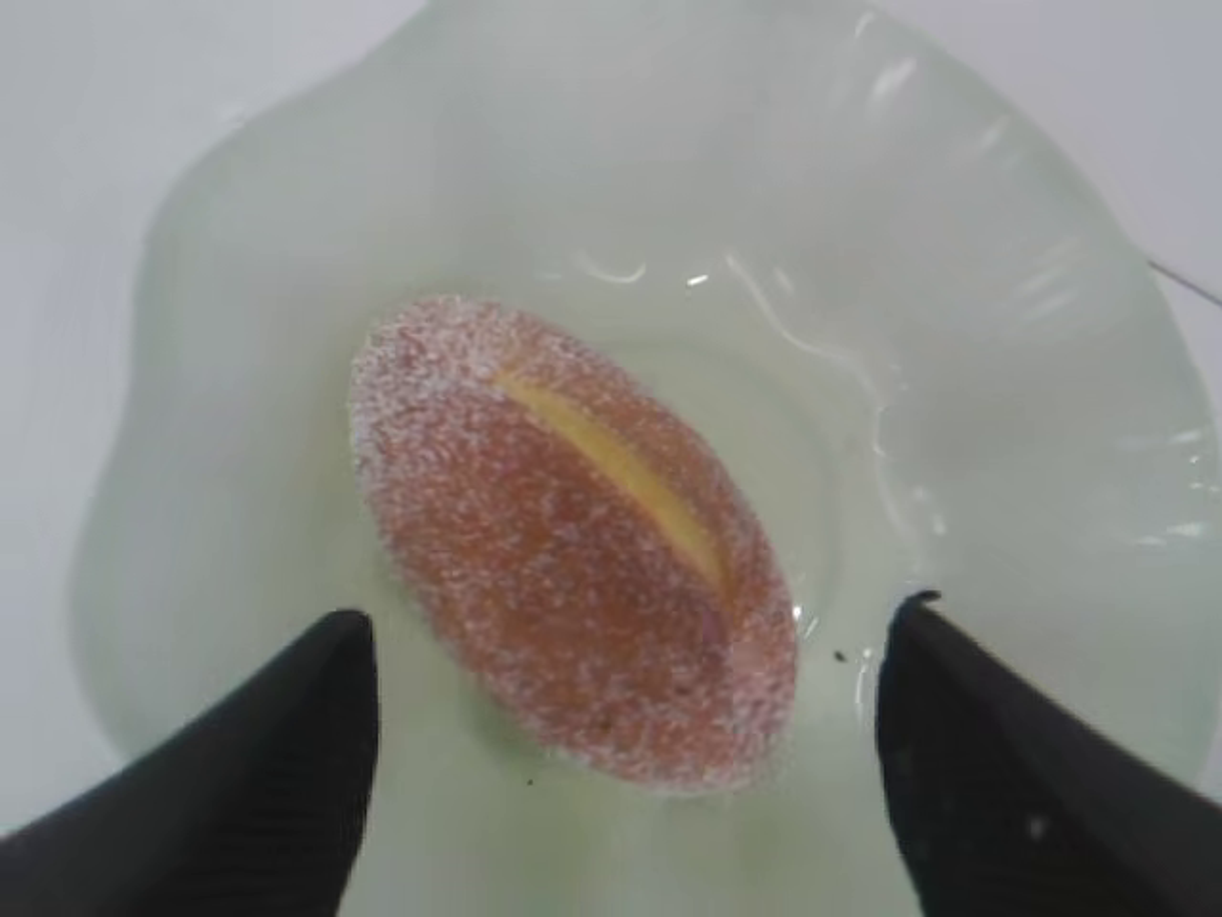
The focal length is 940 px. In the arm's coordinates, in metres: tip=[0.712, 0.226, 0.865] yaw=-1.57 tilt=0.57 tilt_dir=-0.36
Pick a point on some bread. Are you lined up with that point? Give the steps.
Bread: at (573, 535)
Where the gripper would land: (561, 648)
Gap right in the image ≈ 0.000 m
Gap up in the image ≈ 0.020 m
Image right, in the arm's axes = (cos(yaw), sin(yaw)) = (cos(-1.57), sin(-1.57)) = (0.001, -1.000)
Image up, in the arm's axes = (-sin(yaw), cos(yaw)) = (1.000, 0.001)
Move = gap right × image right + gap up × image up = 0.000 × (0.001, -1.000) + 0.020 × (1.000, 0.001) = (0.020, 0.000) m
Goal = tip + move = (0.712, 0.226) + (0.020, 0.000) = (0.732, 0.226) m
Distance to move = √(0.020² + 0.000²) = 0.02000 m
Lined up (within 0.02 m)? 0.02000 ≥ 0.02, so no
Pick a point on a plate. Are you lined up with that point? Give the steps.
Plate: at (995, 384)
Where the gripper would land: (561, 648)
Gap right in the image ≈ 0.105 m
Gap up in the image ≈ 0.059 m
Image right, in the arm's axes = (cos(yaw), sin(yaw)) = (cos(-1.57), sin(-1.57)) = (0.001, -1.000)
Image up, in the arm's axes = (-sin(yaw), cos(yaw)) = (1.000, 0.001)
Move = gap right × image right + gap up × image up = 0.105 × (0.001, -1.000) + 0.059 × (1.000, 0.001) = (0.059, -0.105) m
Goal = tip + move = (0.712, 0.226) + (0.059, -0.105) = (0.771, 0.121) m
Distance to move = √(0.059² + (-0.105)²) = 0.120 m
Lined up (within 0.02 m)? 0.120 ≥ 0.02, so no
